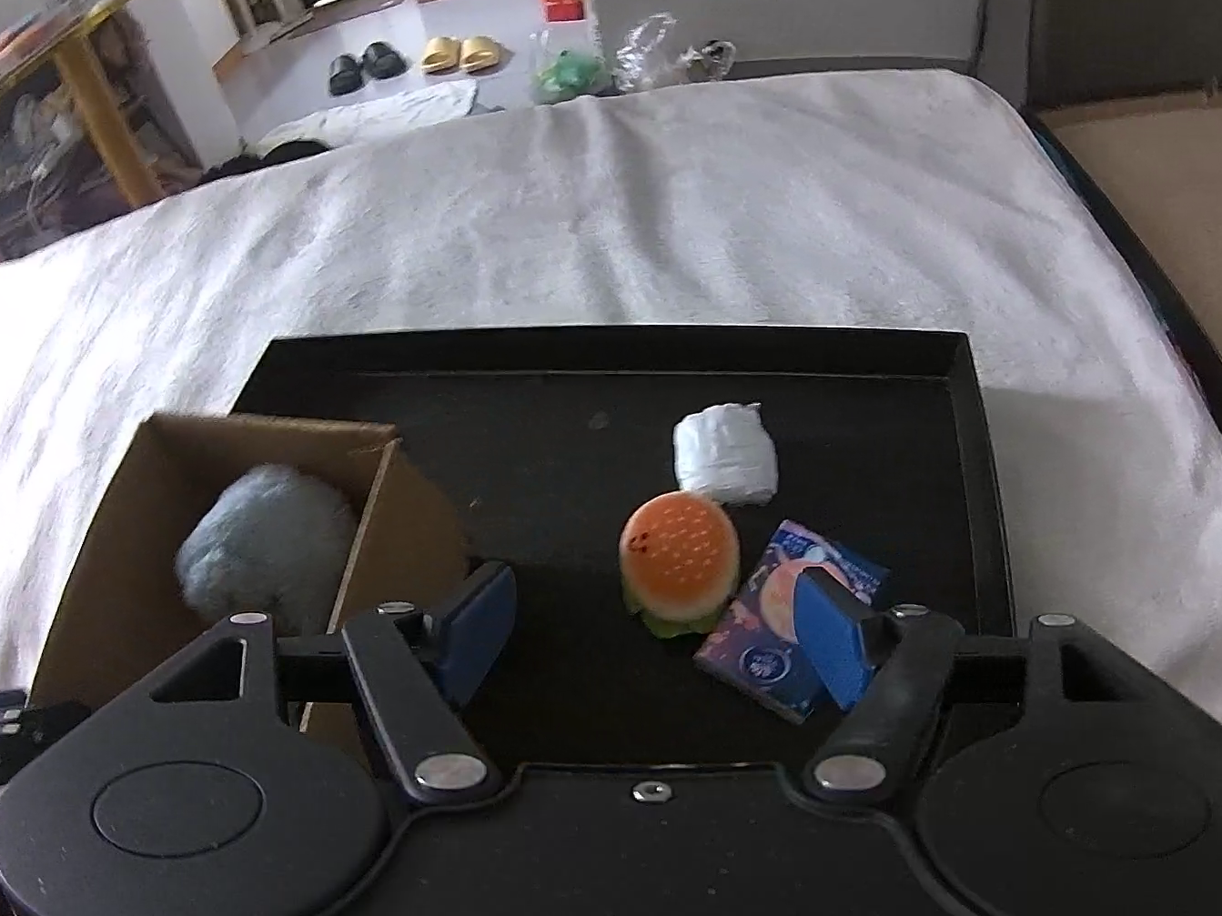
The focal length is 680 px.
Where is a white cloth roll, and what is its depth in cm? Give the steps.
Position in the image: (726, 456)
Edges: (673, 459), (776, 451)
Apparent span = sqrt((776 - 673)^2 + (459 - 451)^2) = 103 px
Real span ≈ 4.6 cm
Depth = focal length * real span / apparent span = 680 * 4.6 / 103 = 30.4 cm
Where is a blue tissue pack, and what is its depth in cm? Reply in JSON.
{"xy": [762, 633], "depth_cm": 25.0}
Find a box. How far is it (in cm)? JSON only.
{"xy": [135, 533], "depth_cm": 24.1}
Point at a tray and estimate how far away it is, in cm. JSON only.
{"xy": [972, 451], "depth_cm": 29.2}
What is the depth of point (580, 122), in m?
0.55
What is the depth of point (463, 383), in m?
0.37
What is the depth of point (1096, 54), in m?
0.49
